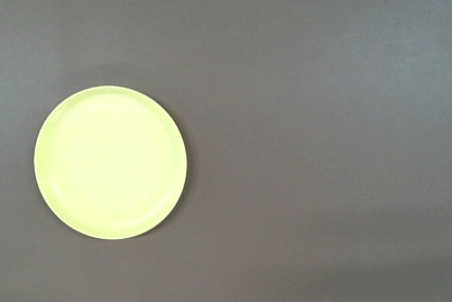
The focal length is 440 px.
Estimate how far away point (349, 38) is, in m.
0.50
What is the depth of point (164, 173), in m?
0.53
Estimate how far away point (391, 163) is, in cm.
52.7
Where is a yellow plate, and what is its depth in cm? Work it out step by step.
Pixel: (110, 151)
Endpoints: (34, 162), (186, 162)
Apparent span = 186 - 34 = 152 px
True span: about 18.5 cm
Depth = focal length * true span / apparent span = 440 * 18.5 / 152 = 53.6 cm
